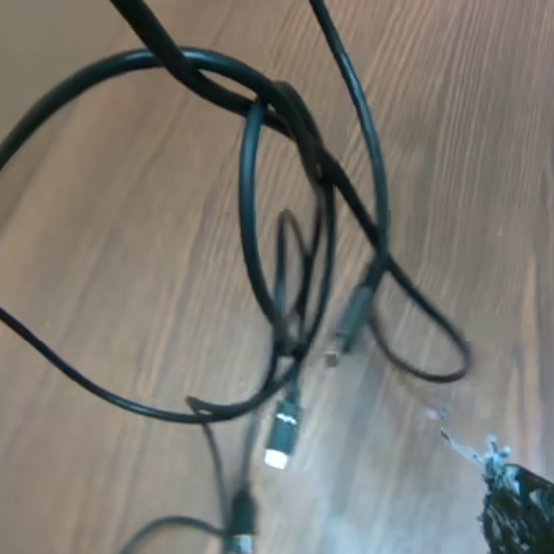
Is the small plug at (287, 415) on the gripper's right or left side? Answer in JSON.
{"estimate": "right"}
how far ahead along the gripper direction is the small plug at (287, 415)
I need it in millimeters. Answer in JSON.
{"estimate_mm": 231}
